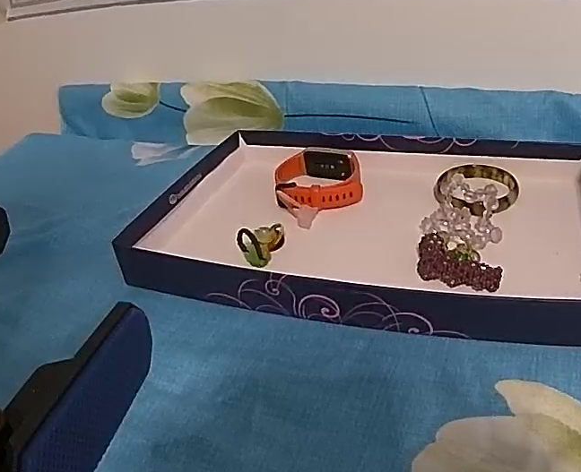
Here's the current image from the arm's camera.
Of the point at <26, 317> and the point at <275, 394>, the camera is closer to the point at <275, 394>.
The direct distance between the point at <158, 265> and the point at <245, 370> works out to 9 centimetres.
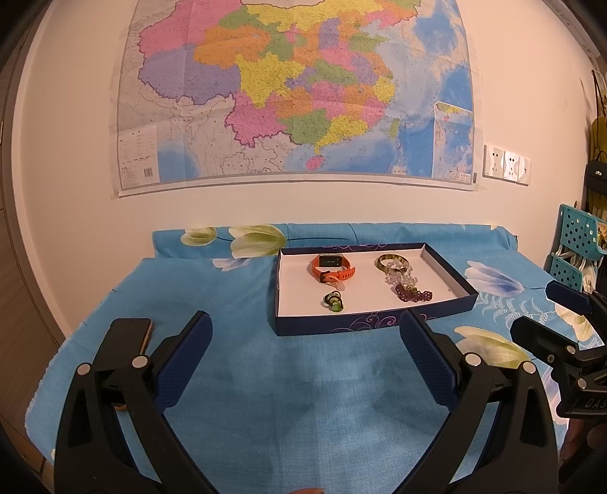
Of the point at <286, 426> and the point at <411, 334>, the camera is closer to the point at <411, 334>.
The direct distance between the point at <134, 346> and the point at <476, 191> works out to 77 centimetres.
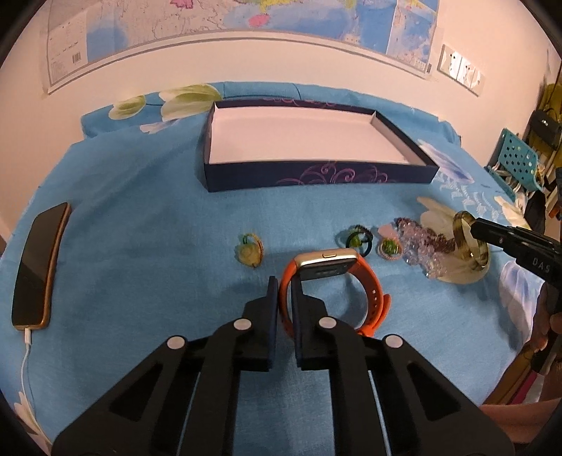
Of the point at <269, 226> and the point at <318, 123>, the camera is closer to the point at <269, 226>.
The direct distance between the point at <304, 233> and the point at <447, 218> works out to 19 centimetres.
